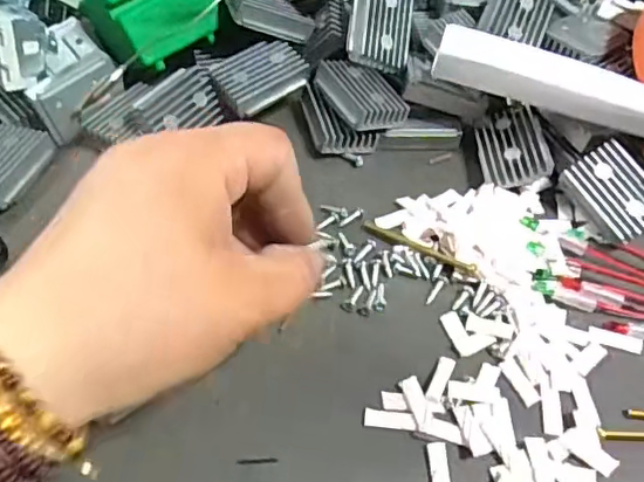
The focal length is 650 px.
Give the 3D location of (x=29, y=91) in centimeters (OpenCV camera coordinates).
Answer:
(-14.8, -7.6, 33.1)

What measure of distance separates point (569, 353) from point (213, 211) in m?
0.169

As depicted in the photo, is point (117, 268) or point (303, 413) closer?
point (117, 268)

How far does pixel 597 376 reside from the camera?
0.271 m

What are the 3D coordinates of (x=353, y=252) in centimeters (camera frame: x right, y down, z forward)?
(1.4, 0.5, 30.5)

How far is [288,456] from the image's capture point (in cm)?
24.6

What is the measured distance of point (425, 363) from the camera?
271 millimetres

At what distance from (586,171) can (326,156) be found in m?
0.129

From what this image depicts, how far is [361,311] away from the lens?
0.940 ft

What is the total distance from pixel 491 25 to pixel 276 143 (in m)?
0.179

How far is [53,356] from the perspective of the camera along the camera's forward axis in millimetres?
163

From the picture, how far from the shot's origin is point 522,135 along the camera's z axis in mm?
339

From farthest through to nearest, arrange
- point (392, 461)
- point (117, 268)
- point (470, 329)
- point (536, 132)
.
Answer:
point (536, 132)
point (470, 329)
point (392, 461)
point (117, 268)

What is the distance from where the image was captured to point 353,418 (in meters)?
0.256

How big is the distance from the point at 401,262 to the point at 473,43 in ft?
0.352

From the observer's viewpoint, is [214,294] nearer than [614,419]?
Yes

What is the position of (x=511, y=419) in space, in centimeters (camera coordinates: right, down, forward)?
(7.4, 7.0, 25.6)

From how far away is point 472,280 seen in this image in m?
0.295

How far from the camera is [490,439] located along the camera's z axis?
24.9cm

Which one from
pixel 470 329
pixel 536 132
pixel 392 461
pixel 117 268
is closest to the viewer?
pixel 117 268

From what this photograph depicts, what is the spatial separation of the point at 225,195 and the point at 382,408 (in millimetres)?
114

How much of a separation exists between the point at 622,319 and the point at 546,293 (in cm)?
3.4
